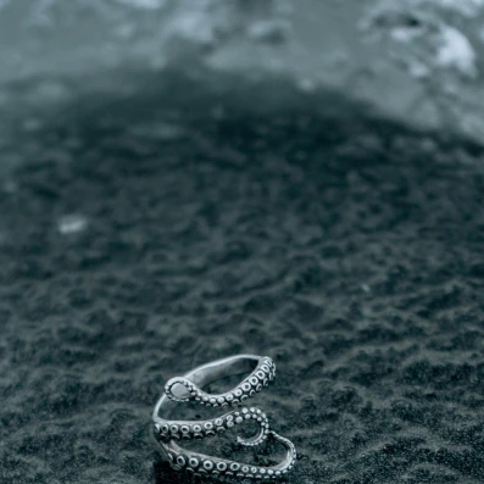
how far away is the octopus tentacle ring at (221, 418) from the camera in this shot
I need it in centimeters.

About 24.4 cm.

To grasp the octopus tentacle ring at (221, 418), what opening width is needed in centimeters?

About 2.1 cm.

